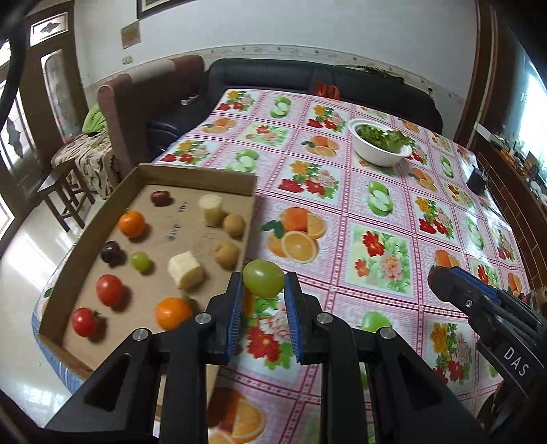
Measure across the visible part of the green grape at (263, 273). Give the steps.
Actual size ~ 2.3 cm
Endpoints: (263, 260), (263, 299)
Apparent size = 299 - 260 = 39 px
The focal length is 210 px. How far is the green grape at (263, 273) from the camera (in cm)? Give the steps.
Distance = focal length * actual size / apparent size = 210 * 2.3 / 39 = 12.4 cm
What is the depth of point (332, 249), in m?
0.25
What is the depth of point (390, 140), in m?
0.35
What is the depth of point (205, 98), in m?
1.41
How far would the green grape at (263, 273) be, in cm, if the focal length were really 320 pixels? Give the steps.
Distance = focal length * actual size / apparent size = 320 * 2.3 / 39 = 18.9 cm
